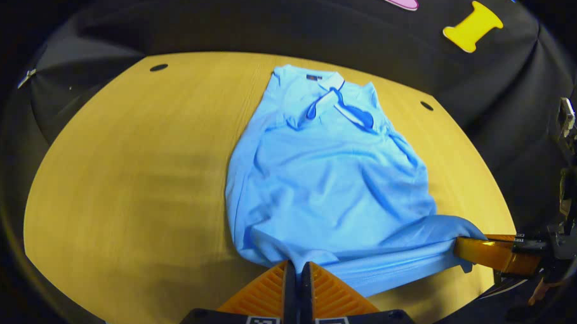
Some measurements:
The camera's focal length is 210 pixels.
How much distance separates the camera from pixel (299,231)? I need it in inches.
The depth is 8.1 in.
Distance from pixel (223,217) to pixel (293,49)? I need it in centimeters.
Around 55.8 cm, point to point.
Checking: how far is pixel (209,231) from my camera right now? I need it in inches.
Roughly 7.7 in.
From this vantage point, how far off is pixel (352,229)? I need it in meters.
The depth is 0.217 m.
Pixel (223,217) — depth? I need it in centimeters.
20.9 cm.
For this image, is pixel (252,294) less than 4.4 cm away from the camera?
no
